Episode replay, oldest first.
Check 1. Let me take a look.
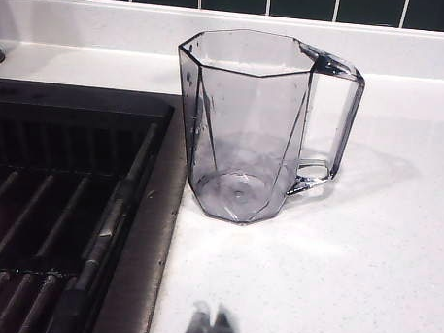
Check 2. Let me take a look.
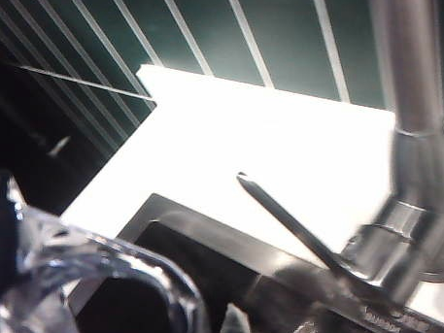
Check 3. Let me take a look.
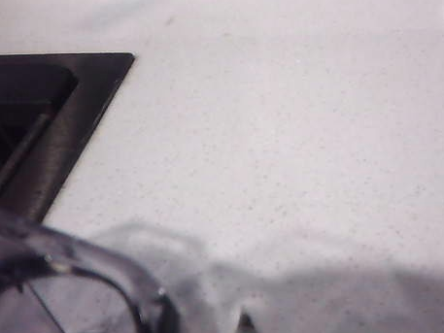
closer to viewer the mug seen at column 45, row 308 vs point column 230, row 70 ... the mug seen at column 45, row 308
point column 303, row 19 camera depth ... 283 mm
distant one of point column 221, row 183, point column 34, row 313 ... point column 221, row 183
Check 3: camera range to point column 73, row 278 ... 174 mm
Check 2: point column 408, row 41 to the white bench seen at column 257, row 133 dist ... 290 mm
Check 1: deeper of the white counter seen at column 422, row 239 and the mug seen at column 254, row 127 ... the white counter
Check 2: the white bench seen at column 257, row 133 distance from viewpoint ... 452 mm
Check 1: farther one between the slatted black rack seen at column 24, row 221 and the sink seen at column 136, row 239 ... the slatted black rack
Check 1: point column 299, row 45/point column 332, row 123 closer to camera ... point column 299, row 45
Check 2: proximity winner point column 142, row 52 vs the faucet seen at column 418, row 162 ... the faucet seen at column 418, row 162
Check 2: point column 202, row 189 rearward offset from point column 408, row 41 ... 272 mm
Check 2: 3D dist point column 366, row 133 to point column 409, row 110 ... 162 mm
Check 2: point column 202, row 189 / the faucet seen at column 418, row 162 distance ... 251 mm
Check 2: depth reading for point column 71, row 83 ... 725 mm
